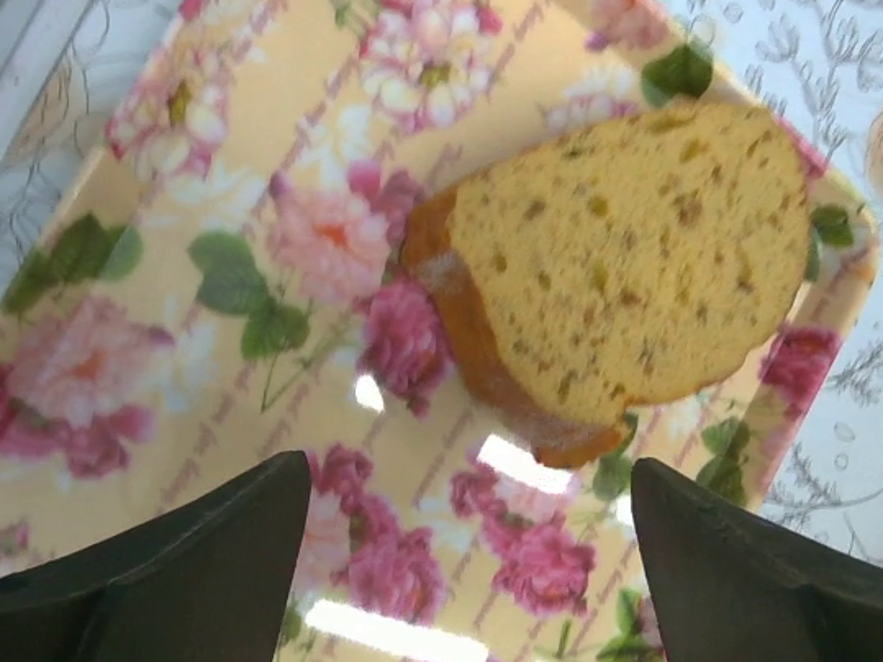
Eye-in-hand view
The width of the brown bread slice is 77 mm.
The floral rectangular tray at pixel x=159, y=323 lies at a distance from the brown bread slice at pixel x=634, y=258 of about 125 mm.
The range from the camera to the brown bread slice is 172 mm.
